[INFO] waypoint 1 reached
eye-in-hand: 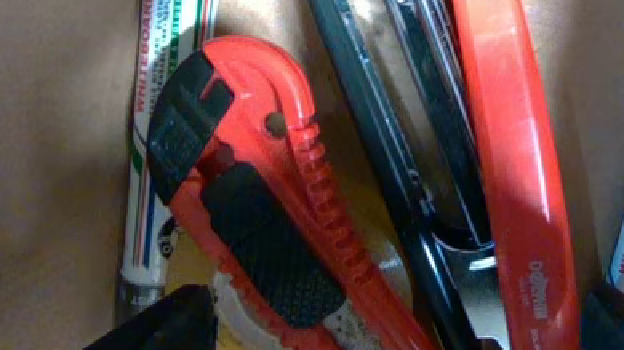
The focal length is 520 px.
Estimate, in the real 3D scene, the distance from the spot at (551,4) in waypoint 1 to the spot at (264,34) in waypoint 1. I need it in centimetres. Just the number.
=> 6.6
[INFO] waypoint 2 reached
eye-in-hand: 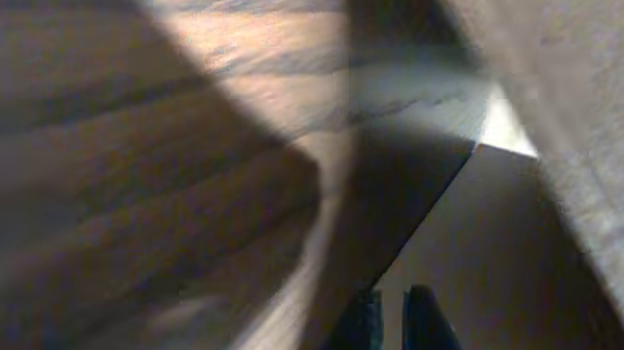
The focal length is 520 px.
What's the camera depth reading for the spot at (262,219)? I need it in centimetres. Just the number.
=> 9.0
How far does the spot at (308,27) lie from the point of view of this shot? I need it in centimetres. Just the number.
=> 8.4
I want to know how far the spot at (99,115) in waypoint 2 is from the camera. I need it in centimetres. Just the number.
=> 5.4
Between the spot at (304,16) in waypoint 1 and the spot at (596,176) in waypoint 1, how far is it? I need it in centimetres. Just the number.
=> 7.9
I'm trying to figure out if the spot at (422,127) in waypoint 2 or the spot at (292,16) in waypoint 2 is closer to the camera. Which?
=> spot at (292,16) in waypoint 2
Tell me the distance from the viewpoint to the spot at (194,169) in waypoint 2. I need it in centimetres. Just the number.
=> 7.0
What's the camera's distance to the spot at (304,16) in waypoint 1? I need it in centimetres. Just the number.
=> 12.0
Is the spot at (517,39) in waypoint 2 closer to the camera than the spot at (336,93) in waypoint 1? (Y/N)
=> Y
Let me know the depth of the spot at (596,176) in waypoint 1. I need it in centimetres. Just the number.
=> 11.6
